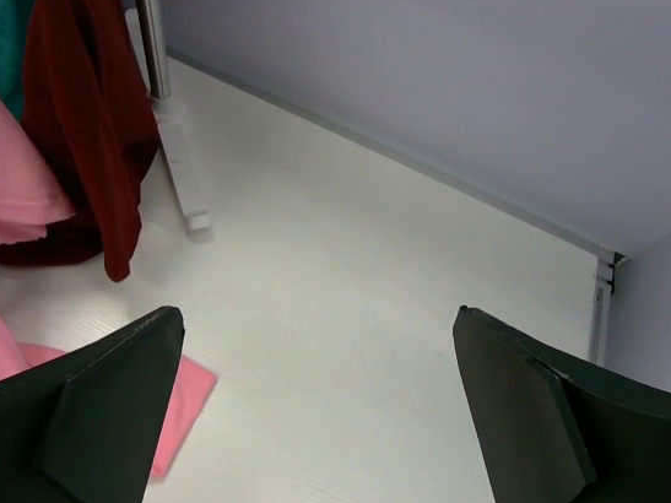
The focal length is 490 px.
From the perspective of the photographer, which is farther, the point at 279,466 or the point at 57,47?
the point at 279,466

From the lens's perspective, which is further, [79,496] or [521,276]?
[521,276]

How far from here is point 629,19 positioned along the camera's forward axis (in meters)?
0.47

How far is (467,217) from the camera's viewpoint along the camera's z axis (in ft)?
2.19

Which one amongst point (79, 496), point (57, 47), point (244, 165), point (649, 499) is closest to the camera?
point (649, 499)

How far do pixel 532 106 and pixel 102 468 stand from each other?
1.981ft

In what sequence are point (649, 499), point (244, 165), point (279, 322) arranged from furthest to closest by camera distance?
point (244, 165), point (279, 322), point (649, 499)

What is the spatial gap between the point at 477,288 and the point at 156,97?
1.537 ft

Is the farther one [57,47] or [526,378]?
[57,47]

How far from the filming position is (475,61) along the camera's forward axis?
0.56 metres

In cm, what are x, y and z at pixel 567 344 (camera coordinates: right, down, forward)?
(28.5, 11.4, 60.3)

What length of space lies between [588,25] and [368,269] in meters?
0.34

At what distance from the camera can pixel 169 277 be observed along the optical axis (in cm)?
52.6

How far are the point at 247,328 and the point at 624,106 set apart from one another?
48.2 cm

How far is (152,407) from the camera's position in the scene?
0.12 meters

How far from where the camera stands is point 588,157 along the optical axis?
609 millimetres

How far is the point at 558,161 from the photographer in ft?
2.07

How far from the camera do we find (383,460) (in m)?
0.49

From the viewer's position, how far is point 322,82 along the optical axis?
0.67 metres

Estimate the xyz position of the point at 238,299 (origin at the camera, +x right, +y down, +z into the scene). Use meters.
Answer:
(-0.107, 0.054, 0.532)

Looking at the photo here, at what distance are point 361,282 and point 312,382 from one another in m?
0.13

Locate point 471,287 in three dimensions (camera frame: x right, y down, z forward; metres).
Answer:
(0.170, 0.045, 0.611)

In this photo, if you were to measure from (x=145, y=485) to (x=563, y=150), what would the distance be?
0.62m
